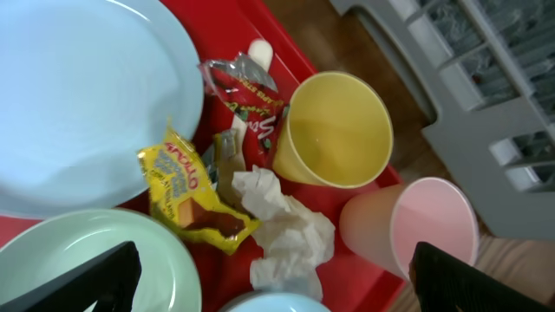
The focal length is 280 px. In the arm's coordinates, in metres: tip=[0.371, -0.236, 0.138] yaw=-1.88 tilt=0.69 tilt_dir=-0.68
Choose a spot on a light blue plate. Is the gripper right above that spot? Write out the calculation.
Light blue plate: pixel (101, 77)
Going straight down, the gripper lands at: (232, 232)
Gap right in the picture ≈ -0.102 m
Gap up in the picture ≈ 0.115 m
Picture right, in the arm's axes = (cos(yaw), sin(yaw)) = (cos(-1.88), sin(-1.88)) = (-0.304, -0.953)
Picture up, in the arm's axes = (-sin(yaw), cos(yaw)) = (0.953, -0.304)
Move = gap right × picture right + gap up × picture up = -0.102 × (-0.304, -0.953) + 0.115 × (0.953, -0.304) = (0.141, 0.062) m
Goal = tip + move = (0.371, -0.236) + (0.141, 0.062) = (0.512, -0.174) m
Length of the move = √(0.141² + 0.062²) = 0.154 m
Lined up (within 0.02 m)? 0.154 ≥ 0.02, so no
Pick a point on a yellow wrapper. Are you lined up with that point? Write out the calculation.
Yellow wrapper: pixel (187, 207)
Going straight down, the gripper lands at: (232, 232)
Gap right in the picture ≈ -0.030 m
Gap up in the picture ≈ 0.017 m
Picture right, in the arm's axes = (cos(yaw), sin(yaw)) = (cos(-1.88), sin(-1.88)) = (-0.304, -0.953)
Picture up, in the arm's axes = (-sin(yaw), cos(yaw)) = (0.953, -0.304)
Move = gap right × picture right + gap up × picture up = -0.030 × (-0.304, -0.953) + 0.017 × (0.953, -0.304) = (0.025, 0.023) m
Goal = tip + move = (0.371, -0.236) + (0.025, 0.023) = (0.396, -0.213) m
Length of the move = √(0.025² + 0.023²) = 0.034 m
Lined up (within 0.02 m)? 0.034 ≥ 0.02, so no
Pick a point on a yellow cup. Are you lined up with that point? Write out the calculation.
Yellow cup: pixel (336, 137)
Going straight down, the gripper lands at: (232, 232)
Gap right in the picture ≈ 0.085 m
Gap up in the picture ≈ 0.075 m
Picture right, in the arm's axes = (cos(yaw), sin(yaw)) = (cos(-1.88), sin(-1.88)) = (-0.304, -0.953)
Picture up, in the arm's axes = (-sin(yaw), cos(yaw)) = (0.953, -0.304)
Move = gap right × picture right + gap up × picture up = 0.085 × (-0.304, -0.953) + 0.075 × (0.953, -0.304) = (0.046, -0.104) m
Goal = tip + move = (0.371, -0.236) + (0.046, -0.104) = (0.417, -0.340) m
Length of the move = √(0.046² + (-0.104)²) = 0.114 m
Lined up (within 0.02 m)? 0.114 ≥ 0.02, so no
